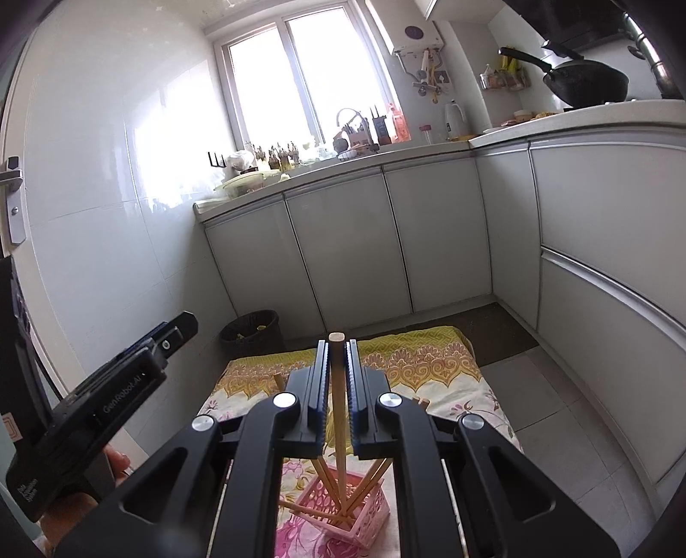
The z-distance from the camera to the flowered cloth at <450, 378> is 0.443 m.
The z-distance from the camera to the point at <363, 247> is 1.059 m.
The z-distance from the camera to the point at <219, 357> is 0.967 m.
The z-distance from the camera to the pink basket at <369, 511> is 0.195 m.
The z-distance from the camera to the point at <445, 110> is 1.235 m.
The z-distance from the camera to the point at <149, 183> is 0.730 m.
